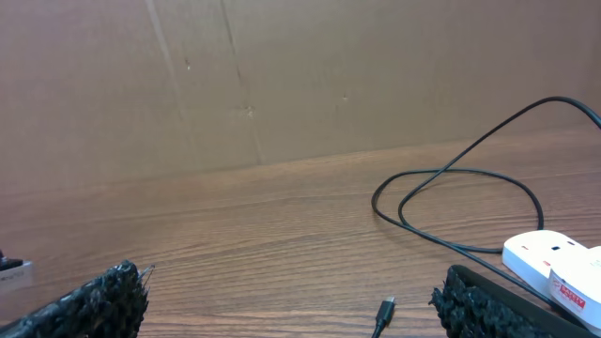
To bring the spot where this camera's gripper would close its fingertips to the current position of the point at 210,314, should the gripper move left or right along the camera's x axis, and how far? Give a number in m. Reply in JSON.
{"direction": "left", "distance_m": 0.093}

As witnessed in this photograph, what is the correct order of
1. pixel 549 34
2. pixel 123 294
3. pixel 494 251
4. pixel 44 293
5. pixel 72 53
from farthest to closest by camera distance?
1. pixel 72 53
2. pixel 549 34
3. pixel 44 293
4. pixel 494 251
5. pixel 123 294

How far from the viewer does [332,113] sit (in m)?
0.604

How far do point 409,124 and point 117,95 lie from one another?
60.2 cm

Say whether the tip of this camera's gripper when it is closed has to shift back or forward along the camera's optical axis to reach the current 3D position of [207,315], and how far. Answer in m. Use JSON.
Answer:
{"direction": "forward", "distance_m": 0.228}

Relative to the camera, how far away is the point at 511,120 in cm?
55.7

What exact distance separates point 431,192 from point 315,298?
24.7 cm

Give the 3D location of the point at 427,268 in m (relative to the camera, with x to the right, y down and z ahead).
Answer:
(0.140, 0.108, 0.327)

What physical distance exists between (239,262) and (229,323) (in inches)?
3.51

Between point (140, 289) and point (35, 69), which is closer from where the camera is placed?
point (140, 289)

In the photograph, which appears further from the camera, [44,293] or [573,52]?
[573,52]

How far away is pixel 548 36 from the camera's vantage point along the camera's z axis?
50.9 cm

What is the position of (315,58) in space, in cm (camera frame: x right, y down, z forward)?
(3.4, -20.2, 56.6)

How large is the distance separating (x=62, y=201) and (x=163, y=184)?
0.247 m

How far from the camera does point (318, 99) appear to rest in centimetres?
59.6

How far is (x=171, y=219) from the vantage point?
1.716 ft

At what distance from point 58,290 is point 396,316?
43.2cm

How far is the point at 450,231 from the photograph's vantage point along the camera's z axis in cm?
36.9

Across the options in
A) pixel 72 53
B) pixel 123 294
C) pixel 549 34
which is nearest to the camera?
pixel 123 294

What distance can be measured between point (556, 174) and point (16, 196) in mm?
1143

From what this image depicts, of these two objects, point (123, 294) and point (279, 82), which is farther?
point (279, 82)

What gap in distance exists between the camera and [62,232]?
1.812 feet

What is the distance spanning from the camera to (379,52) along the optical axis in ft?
1.803

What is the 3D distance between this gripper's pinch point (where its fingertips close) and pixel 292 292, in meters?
0.256

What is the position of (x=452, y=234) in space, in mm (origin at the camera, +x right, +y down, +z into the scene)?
(186, 81, 365)

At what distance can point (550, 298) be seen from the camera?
260 millimetres

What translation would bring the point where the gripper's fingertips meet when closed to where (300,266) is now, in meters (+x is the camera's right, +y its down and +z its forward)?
(0.003, 0.084, 0.270)
